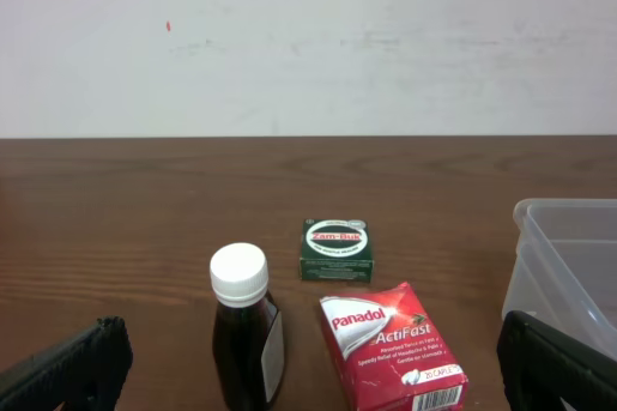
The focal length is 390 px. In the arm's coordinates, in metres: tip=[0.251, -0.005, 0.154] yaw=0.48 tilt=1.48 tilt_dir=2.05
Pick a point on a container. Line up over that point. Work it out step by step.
Container: at (598, 274)
Where the gripper would land: below the picture
Gap right in the picture ≈ 0.213 m
Gap up in the picture ≈ 0.146 m
Picture right, in the arm's axes = (cos(yaw), sin(yaw)) = (cos(0.48), sin(0.48)) = (0.887, 0.462)
Picture up, in the arm's axes = (-sin(yaw), cos(yaw)) = (-0.462, 0.887)
Move = gap right · picture right + gap up · picture up = 0.213 · (0.887, 0.462) + 0.146 · (-0.462, 0.887) = (0.121, 0.228) m
New position = tip + move = (0.251, -0.005) + (0.121, 0.228) = (0.372, 0.223) m
Length of the move = √(0.121² + 0.228²) = 0.258 m
Lined up before the move (within 0.02 m)? 0.258 ≥ 0.02, so no
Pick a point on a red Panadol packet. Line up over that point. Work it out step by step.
Red Panadol packet: at (401, 374)
Where the gripper would land: below the picture
Gap right in the picture ≈ 0.058 m
Gap up in the picture ≈ 0.077 m
Picture right, in the arm's axes = (cos(yaw), sin(yaw)) = (cos(0.48), sin(0.48)) = (0.887, 0.462)
Picture up, in the arm's axes = (-sin(yaw), cos(yaw)) = (-0.462, 0.887)
Move = gap right · picture right + gap up · picture up = 0.058 · (0.887, 0.462) + 0.077 · (-0.462, 0.887) = (0.016, 0.095) m
New position = tip + move = (0.251, -0.005) + (0.016, 0.095) = (0.267, 0.090) m
Length of the move = √(0.016² + 0.095²) = 0.096 m
Lined up before the move (within 0.02 m)? 0.096 ≥ 0.02, so no
